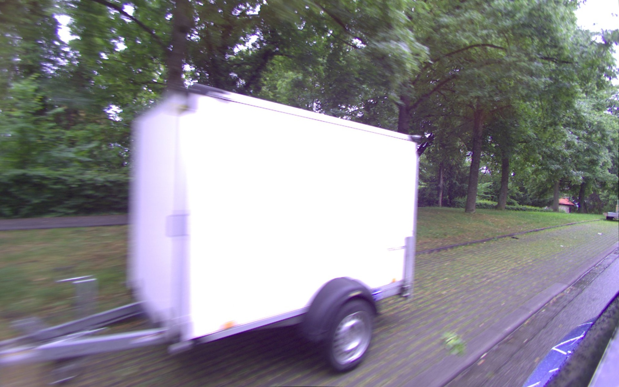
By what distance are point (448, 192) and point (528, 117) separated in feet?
88.1

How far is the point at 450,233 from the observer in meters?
9.53

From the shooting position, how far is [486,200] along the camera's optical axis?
37644 millimetres

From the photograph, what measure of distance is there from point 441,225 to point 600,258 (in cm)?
377

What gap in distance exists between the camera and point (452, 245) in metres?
8.12

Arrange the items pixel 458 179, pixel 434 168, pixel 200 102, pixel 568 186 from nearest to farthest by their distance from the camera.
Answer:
1. pixel 200 102
2. pixel 434 168
3. pixel 458 179
4. pixel 568 186

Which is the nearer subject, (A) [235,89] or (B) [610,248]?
(A) [235,89]

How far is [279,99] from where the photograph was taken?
2.28 m

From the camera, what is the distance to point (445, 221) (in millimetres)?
11431

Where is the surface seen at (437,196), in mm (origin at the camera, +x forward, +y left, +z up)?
(34822, -14398, -709)

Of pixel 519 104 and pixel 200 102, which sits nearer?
pixel 200 102

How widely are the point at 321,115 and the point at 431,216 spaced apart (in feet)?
35.0

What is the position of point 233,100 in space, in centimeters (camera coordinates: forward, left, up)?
(213, 48, 58)

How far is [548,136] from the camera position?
8946 mm

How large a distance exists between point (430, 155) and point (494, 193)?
19029 millimetres

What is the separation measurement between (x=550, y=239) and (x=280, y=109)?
1162 cm

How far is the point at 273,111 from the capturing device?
2.38 meters

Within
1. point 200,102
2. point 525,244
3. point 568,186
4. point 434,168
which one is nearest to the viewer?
point 200,102

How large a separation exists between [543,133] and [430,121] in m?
6.70

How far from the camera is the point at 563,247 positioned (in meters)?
8.90

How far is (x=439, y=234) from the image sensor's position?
9.08 meters

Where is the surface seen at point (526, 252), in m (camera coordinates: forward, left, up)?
(7.85, -5.44, -1.47)

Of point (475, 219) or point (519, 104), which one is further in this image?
point (475, 219)
